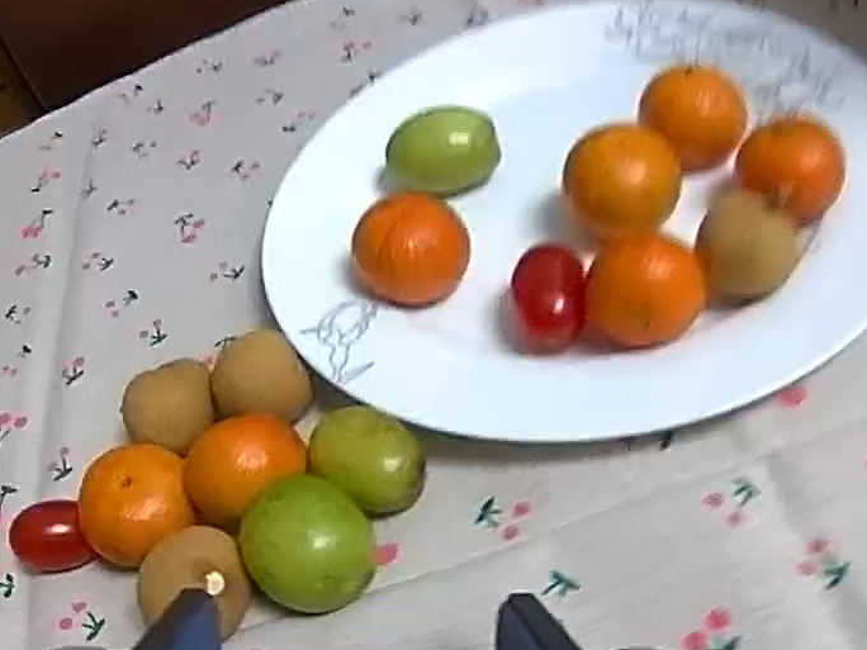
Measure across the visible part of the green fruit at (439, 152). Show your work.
True size ≈ 3.6 cm
Edge pixels: (385, 152), (501, 152)
Size in the image = 501 − 385 = 116 px
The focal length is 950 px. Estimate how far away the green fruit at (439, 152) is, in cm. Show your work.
Distance = focal length × true size ÷ size in the image = 950 × 3.6 ÷ 116 = 29.5 cm
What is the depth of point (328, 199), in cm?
30.8
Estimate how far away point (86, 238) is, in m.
0.365
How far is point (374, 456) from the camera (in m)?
0.223
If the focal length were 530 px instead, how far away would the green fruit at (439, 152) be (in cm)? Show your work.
Distance = focal length × true size ÷ size in the image = 530 × 3.6 ÷ 116 = 16.4 cm
